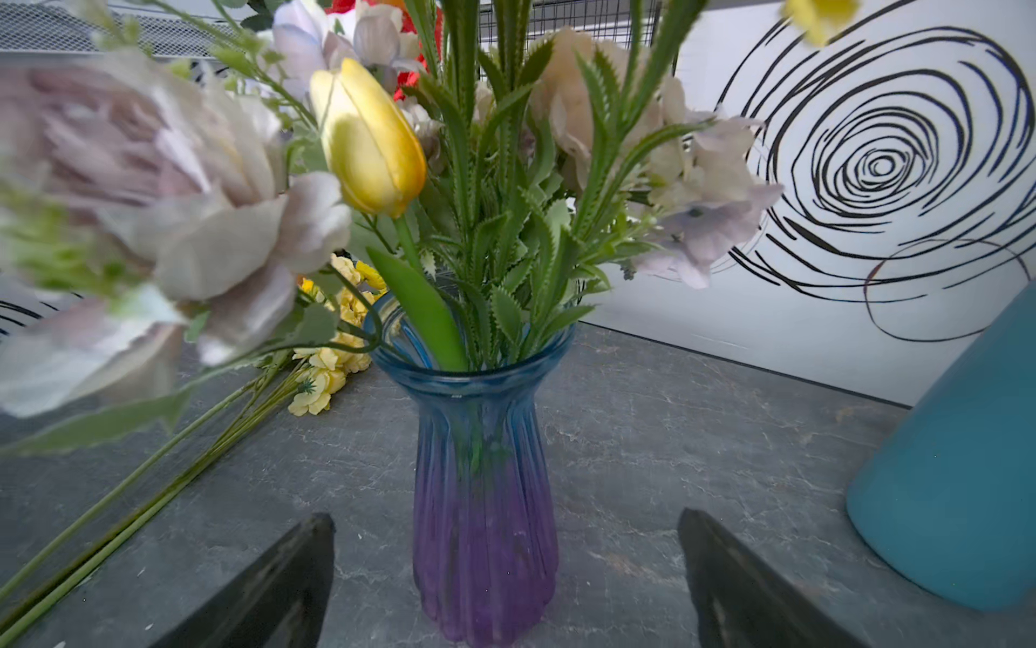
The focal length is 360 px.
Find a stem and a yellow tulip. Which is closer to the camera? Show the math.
Stem: pixel (124, 484), depth ≈ 35.1 cm
Yellow tulip: pixel (372, 147), depth ≈ 11.6 cm
Compare the depths: 11.6 < 35.1
Answer: yellow tulip
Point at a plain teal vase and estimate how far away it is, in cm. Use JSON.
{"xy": [926, 534], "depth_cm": 25.6}
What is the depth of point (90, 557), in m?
0.30
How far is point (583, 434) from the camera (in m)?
0.40
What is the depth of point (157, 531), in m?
0.32
